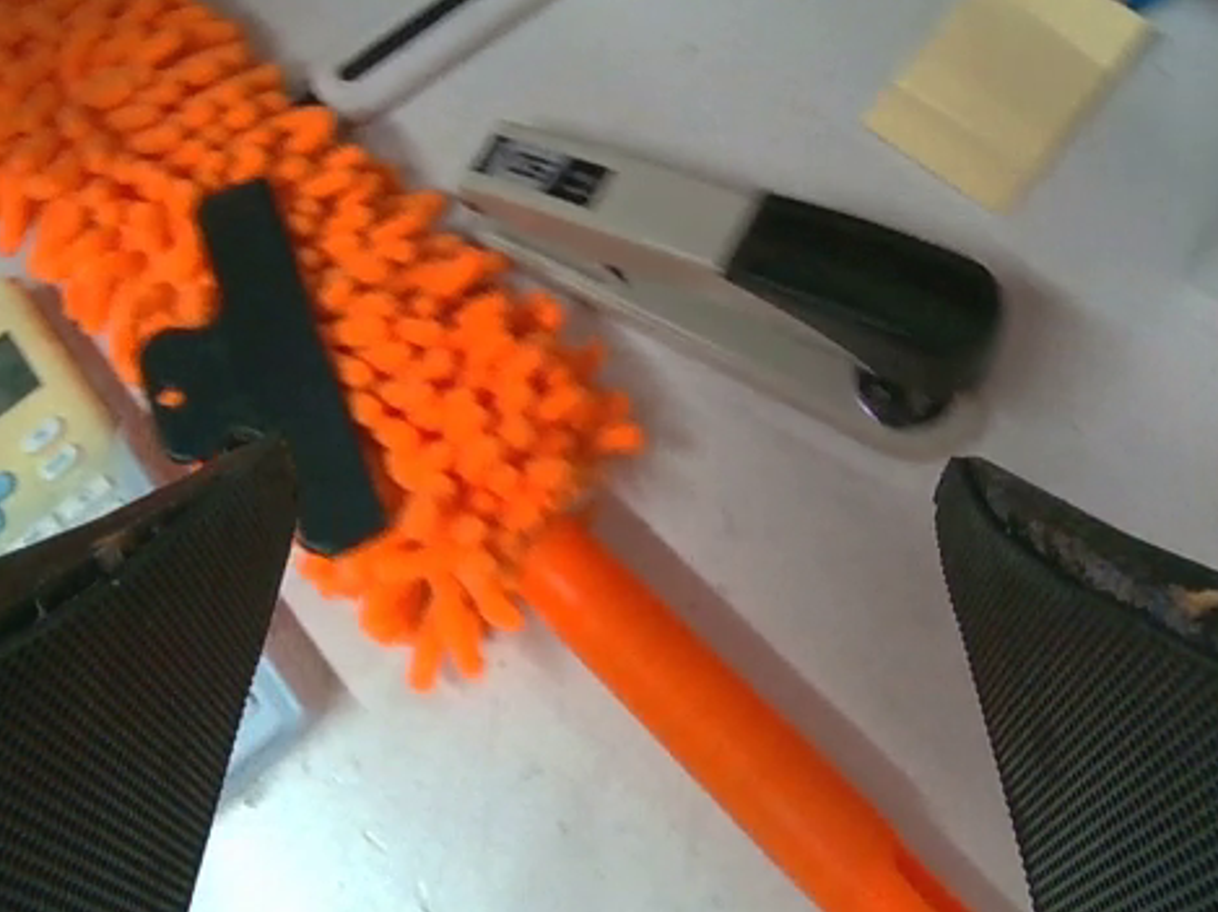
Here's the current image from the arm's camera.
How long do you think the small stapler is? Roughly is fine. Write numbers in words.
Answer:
Fourteen centimetres
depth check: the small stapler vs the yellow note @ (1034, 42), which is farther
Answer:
The yellow note
